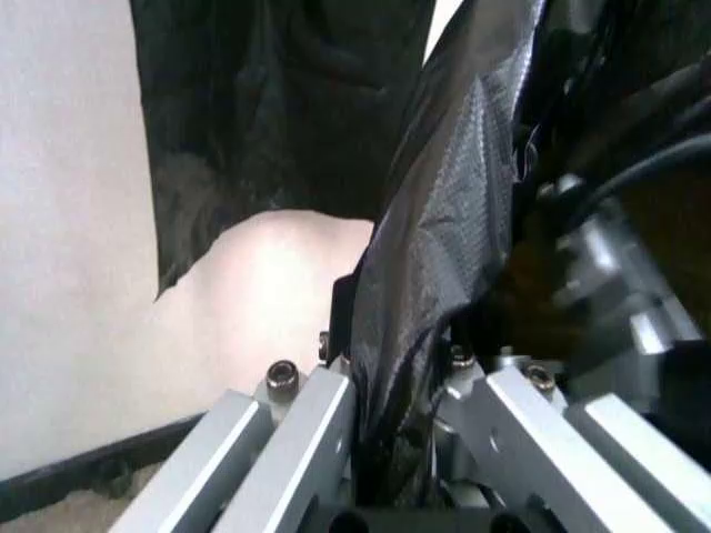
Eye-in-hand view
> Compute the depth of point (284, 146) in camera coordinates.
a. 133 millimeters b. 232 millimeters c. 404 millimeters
c. 404 millimeters
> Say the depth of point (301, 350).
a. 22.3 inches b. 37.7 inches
a. 22.3 inches
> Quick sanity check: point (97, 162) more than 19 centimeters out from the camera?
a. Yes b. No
a. Yes
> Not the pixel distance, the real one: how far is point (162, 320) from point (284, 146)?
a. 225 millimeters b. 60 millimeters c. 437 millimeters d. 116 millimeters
a. 225 millimeters
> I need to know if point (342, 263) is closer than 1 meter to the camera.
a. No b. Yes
b. Yes
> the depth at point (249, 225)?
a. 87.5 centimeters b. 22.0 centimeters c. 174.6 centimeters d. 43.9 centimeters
d. 43.9 centimeters
